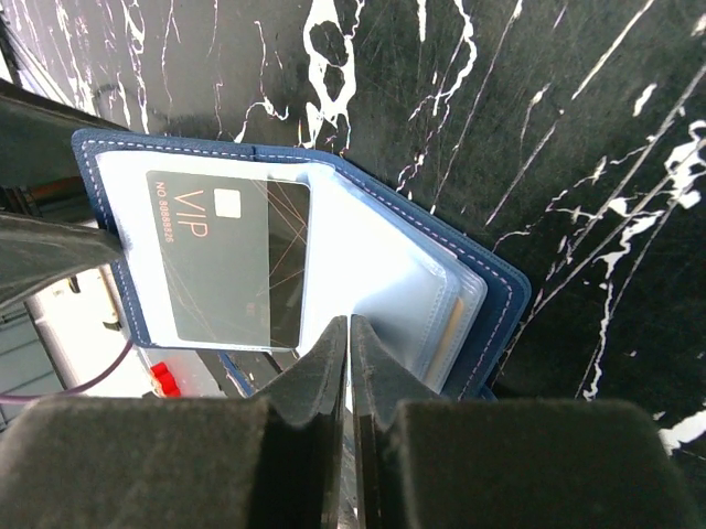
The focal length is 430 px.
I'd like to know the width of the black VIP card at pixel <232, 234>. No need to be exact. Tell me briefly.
About 5 cm, judging by the image.
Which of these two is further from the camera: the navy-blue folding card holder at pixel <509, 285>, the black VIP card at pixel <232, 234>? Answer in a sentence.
It would be the black VIP card.
